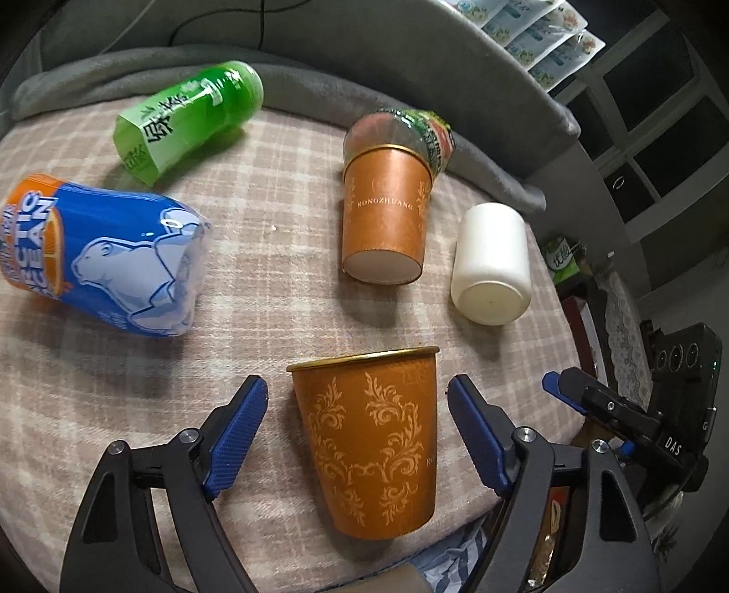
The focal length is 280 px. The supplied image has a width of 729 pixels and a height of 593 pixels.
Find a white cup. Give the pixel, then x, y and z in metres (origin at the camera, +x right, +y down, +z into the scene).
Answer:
[495, 265], at (0.102, -0.029, 0.193)

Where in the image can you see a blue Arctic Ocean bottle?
(105, 256)

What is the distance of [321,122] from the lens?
0.27m

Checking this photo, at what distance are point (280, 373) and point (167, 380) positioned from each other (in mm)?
64

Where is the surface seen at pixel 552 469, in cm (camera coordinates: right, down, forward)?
(5.4, 4.7, 5.5)

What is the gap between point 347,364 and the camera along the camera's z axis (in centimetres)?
10.0

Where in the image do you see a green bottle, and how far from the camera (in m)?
(189, 121), 0.132 m

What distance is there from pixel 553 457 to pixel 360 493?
7.4 centimetres

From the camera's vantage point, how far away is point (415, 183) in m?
0.18

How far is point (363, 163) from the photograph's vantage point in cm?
18.1

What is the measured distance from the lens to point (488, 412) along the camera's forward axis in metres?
0.09

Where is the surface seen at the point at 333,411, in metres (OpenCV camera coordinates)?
(-0.010, 0.041, 0.101)

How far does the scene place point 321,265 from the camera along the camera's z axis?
0.19m

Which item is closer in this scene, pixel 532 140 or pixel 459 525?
pixel 459 525

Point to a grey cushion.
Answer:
(319, 50)

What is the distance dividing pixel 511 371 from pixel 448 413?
10.1 centimetres

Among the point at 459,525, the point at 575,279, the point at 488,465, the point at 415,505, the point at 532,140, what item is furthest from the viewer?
the point at 575,279

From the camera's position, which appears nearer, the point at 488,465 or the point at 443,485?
the point at 488,465

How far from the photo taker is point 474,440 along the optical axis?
3.52 inches

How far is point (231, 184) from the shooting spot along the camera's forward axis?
182mm

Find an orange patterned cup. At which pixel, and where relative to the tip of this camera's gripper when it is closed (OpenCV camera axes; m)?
(372,440), offset (0.005, 0.016, -0.034)

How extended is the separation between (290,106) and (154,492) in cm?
34.0
